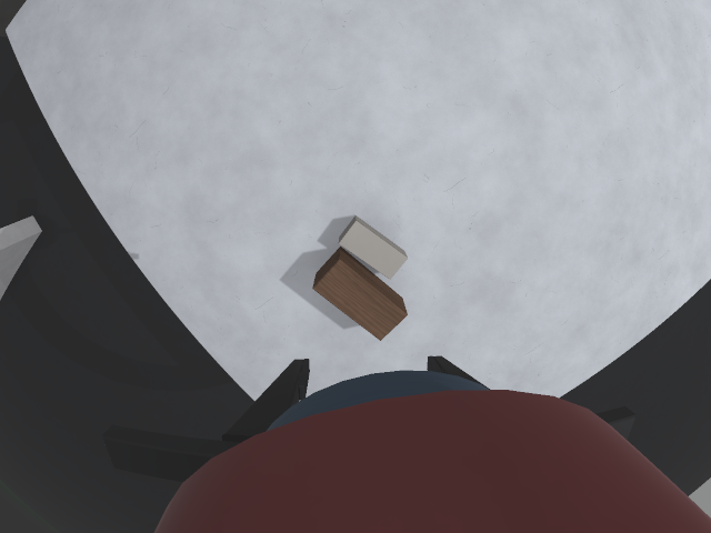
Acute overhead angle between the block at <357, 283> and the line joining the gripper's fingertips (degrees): 41
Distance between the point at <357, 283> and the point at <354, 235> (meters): 0.046
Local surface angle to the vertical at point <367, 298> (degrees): 90
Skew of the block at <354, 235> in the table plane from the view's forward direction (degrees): 51
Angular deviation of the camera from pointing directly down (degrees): 21
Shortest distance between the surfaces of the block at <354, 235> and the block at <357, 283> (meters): 0.007
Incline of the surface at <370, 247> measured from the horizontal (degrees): 0
